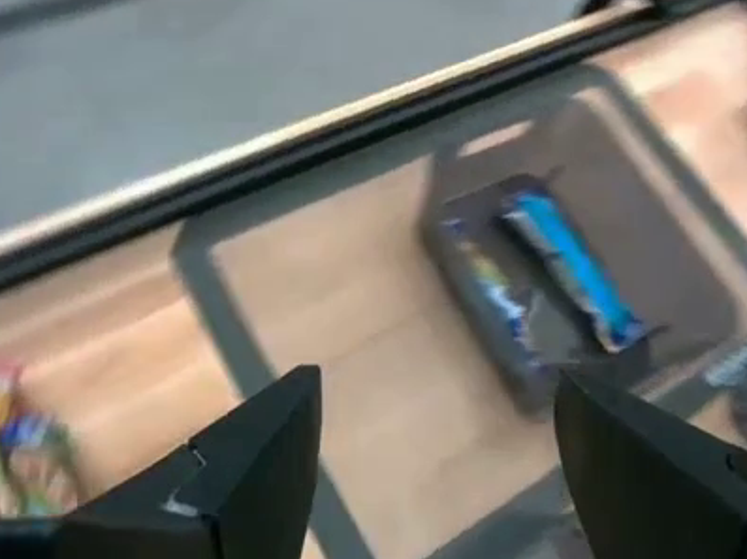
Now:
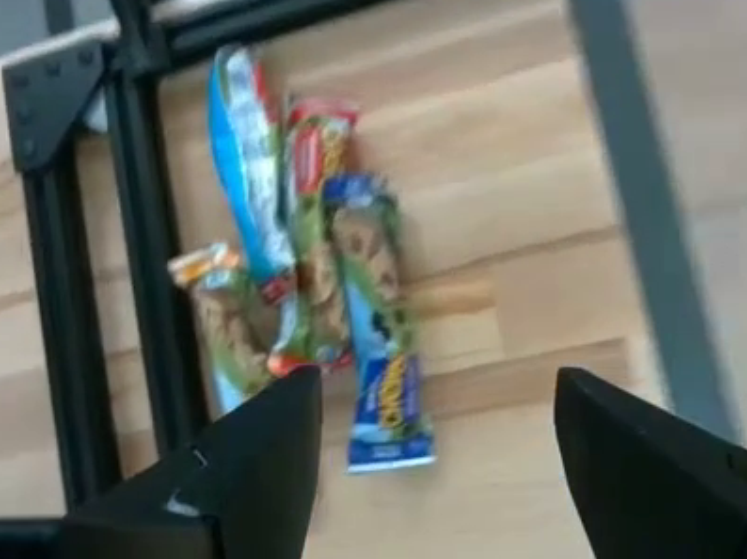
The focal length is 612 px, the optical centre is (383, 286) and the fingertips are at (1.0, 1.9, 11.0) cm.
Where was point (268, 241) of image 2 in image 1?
out of view
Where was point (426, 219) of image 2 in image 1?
[93, 439]
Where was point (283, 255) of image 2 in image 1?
out of view
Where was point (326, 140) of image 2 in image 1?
out of view
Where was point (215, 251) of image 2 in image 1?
out of view
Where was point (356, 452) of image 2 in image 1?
out of view
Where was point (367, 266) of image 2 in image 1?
[48, 489]
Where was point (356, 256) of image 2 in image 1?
[36, 483]
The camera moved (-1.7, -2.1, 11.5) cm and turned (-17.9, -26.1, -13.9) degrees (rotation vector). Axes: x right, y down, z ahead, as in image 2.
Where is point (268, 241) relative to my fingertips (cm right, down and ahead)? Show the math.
In image 1: out of view, so can't triangulate
Estimated depth ≈ 28.1 cm
Right of the camera = (x − centre x) × depth ÷ focal length = (268 − 383) × 28.1 ÷ 612 = -5.3 cm
Down from the camera = (y − centre y) × depth ÷ focal length = (241 − 286) × 28.1 ÷ 612 = -2.1 cm
Offset = (right, down, depth) − fingertips = (-5.3, -2.1, 28.1) − (1.0, 1.9, 11.0) = (-6.3, -4.0, 17.1) cm
Between the fingers? no
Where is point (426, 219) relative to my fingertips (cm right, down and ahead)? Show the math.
In image 1: (93, 439)
Lens distortion: small, but the parallax is too slight for a reliable depth
Estimated depth ≈ 29.2 cm
Right of the camera = (x − centre x) × depth ÷ focal length = (426 − 383) × 29.2 ÷ 612 = 2.1 cm
Down from the camera = (y − centre y) × depth ÷ focal length = (219 − 286) × 29.2 ÷ 612 = -3.2 cm
Offset = (right, down, depth) − fingertips = (2.1, -3.2, 29.2) − (1.0, 1.9, 11.0) = (1.1, -5.1, 18.2) cm
Between the fingers? no
